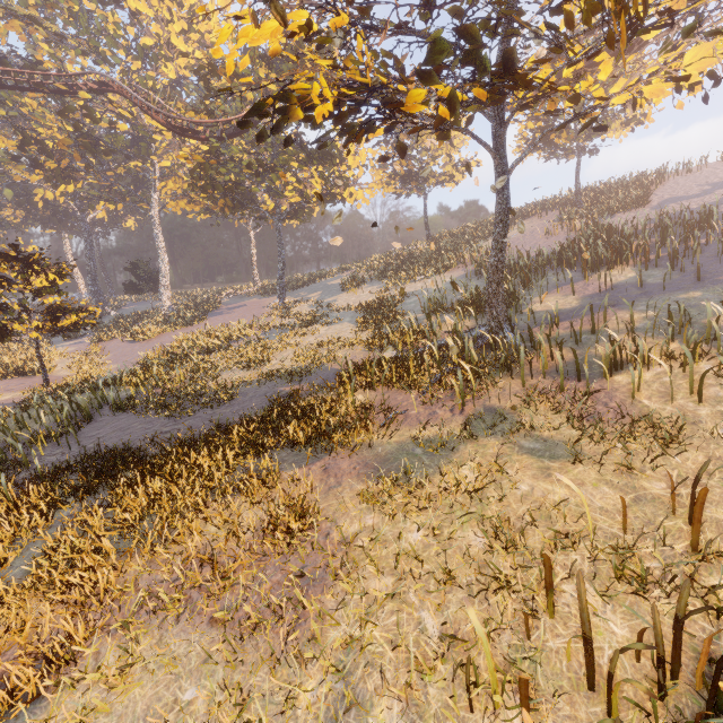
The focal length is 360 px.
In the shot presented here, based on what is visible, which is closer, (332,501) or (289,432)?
(332,501)

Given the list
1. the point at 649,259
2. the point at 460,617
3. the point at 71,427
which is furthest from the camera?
the point at 649,259

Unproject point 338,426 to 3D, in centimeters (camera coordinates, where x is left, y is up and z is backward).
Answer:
(57, -160, -888)

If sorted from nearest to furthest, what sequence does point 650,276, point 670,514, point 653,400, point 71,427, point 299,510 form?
point 670,514
point 299,510
point 653,400
point 71,427
point 650,276

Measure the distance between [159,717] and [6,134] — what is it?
52.2 m

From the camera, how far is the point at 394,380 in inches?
408

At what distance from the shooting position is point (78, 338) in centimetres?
3541

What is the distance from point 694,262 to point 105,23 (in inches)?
1860

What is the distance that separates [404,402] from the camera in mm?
9547

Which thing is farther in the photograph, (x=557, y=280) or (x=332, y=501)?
(x=557, y=280)

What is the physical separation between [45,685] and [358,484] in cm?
490

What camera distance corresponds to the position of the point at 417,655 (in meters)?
3.66

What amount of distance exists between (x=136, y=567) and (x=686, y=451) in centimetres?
880

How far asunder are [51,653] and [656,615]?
6.97 meters

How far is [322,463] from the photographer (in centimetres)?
775

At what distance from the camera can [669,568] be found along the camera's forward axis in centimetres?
420

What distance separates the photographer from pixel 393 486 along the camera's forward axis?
645 cm

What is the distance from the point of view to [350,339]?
16.0 metres

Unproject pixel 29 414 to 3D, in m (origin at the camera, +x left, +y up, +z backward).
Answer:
(13.17, -2.09, -14.36)

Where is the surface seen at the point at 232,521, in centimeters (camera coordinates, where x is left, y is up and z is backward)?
(226, -280, -633)

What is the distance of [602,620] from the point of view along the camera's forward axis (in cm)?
386

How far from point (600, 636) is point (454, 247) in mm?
28448

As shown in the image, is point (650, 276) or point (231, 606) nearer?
point (231, 606)
